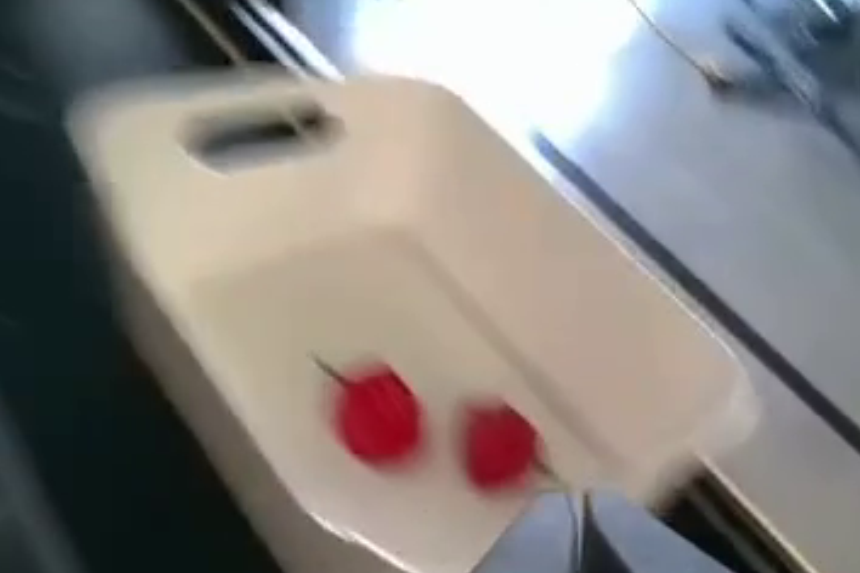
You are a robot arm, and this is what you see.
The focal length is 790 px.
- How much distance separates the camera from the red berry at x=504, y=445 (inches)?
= 10.9
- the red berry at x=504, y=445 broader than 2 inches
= No
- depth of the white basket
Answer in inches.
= 13.8
